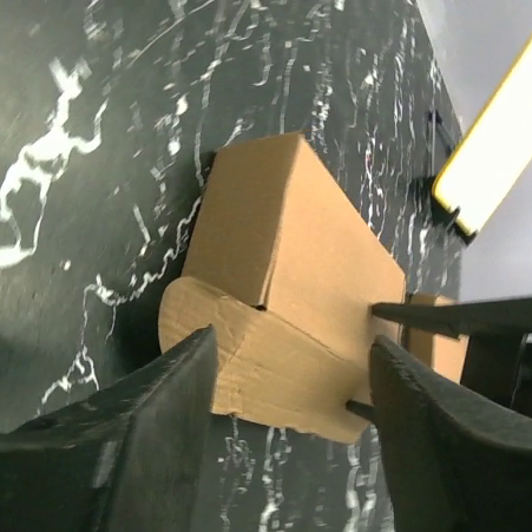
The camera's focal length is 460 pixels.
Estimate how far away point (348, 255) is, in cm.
27.0
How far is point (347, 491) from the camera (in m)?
0.395
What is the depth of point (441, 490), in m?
0.077
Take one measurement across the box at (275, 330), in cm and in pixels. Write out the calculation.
Physical size ≈ 13.5 cm
Opposite edges: (243, 418), (333, 178)
Size in pixels = √((333 - 243)² + (418 - 178)²) = 256 px
